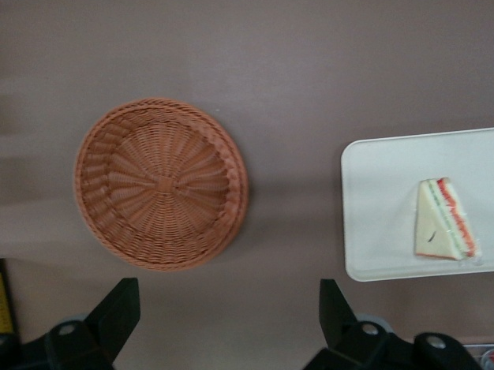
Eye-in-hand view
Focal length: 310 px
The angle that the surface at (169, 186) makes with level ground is 1 degree.
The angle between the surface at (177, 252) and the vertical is 40 degrees.
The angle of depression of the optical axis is 79 degrees.
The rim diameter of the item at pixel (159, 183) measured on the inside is 27.4 cm.
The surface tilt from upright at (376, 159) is 90 degrees.
